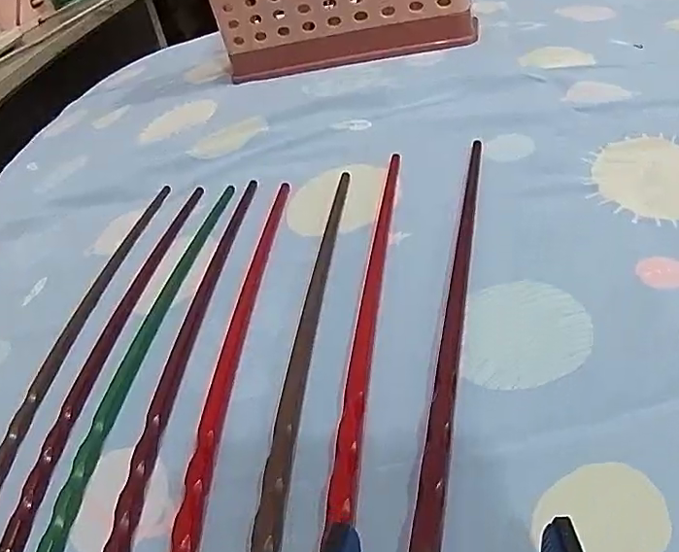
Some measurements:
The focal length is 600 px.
1. Which is the far one, the spot at pixel 220,81 or the dark maroon chopstick located at 441,420? Answer in JSON.
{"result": "spot at pixel 220,81"}
2. What's the depth to the spot at pixel 13,247 (centimetres)? Answer in JSON.
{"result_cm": 35.6}
3. Estimate how far from the lens the spot at pixel 666,500 is. Use centimetres. Answer in JSON.
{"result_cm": 12.9}
